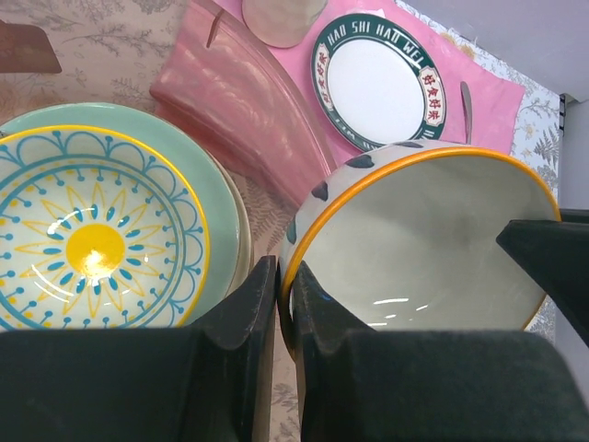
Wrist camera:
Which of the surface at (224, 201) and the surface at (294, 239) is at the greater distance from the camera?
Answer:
the surface at (224, 201)
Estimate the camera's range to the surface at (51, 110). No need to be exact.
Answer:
253 mm
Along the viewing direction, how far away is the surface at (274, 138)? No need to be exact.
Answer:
394 mm
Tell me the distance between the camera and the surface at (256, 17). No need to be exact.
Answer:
394 mm
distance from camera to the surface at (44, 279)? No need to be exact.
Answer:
200 mm
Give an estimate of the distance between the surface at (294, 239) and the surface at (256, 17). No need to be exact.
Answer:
362 mm
